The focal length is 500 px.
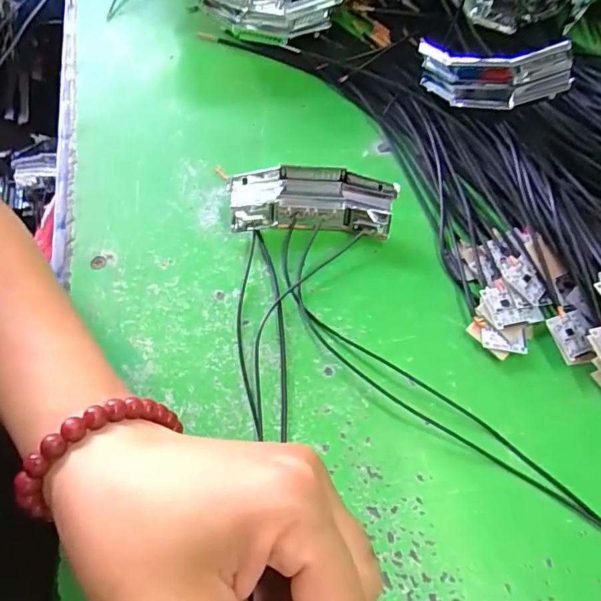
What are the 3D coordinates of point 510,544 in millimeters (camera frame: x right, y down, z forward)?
(99, 115, 236)

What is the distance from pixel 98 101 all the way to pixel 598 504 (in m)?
0.402

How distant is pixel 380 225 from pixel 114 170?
182 millimetres

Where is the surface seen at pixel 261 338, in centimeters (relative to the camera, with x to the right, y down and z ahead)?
(-2.2, 2.1, 28.0)

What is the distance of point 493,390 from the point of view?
10.62 inches

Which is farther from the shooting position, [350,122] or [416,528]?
[350,122]

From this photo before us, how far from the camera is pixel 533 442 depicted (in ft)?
0.851

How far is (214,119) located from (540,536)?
32.2 cm

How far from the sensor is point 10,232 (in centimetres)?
24.1

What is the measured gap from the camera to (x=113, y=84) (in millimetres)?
376

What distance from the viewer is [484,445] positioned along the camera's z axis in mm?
257

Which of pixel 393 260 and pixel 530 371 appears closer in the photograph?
pixel 530 371

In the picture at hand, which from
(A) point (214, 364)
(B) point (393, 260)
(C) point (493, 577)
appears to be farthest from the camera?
(B) point (393, 260)

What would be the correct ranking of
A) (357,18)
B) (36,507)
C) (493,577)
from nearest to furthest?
(36,507) → (493,577) → (357,18)

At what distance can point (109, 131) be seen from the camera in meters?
0.356

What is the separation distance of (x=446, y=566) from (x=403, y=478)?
42mm

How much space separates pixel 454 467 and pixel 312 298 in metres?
0.118

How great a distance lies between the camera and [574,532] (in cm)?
24.0

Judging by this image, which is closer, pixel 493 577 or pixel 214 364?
pixel 493 577

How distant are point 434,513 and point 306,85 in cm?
30.0

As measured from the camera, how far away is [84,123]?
35.9 centimetres

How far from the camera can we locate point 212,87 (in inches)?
14.71

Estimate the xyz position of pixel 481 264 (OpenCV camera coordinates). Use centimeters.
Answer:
(10.9, -2.1, 30.2)
